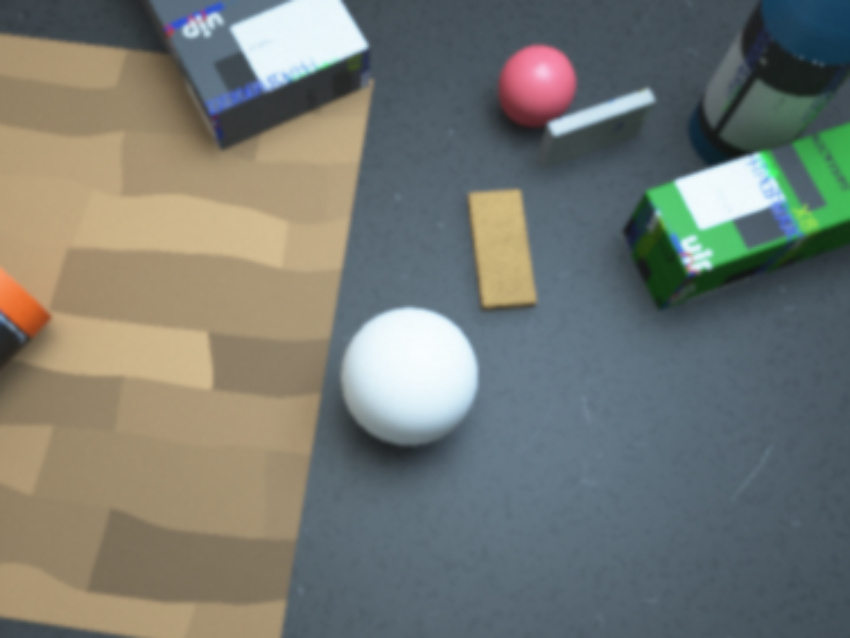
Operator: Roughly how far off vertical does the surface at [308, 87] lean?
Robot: Roughly 1°
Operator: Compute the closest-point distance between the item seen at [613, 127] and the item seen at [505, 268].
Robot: Roughly 0.9 in
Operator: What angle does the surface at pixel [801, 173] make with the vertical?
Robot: Roughly 90°
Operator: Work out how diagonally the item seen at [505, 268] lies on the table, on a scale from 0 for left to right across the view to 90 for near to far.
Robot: Roughly 84°
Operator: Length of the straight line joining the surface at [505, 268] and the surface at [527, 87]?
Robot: Roughly 3.9 in
